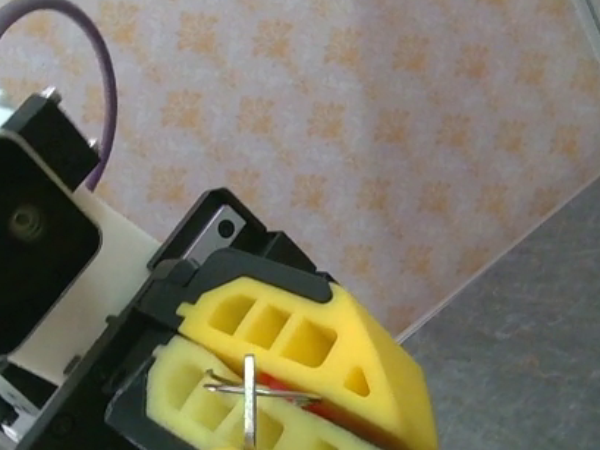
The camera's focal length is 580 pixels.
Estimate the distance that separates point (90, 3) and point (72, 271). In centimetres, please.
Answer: My estimate is 60 cm.
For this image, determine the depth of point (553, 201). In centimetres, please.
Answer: Point (553, 201) sits about 90 cm away.
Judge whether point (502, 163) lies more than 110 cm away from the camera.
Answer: no
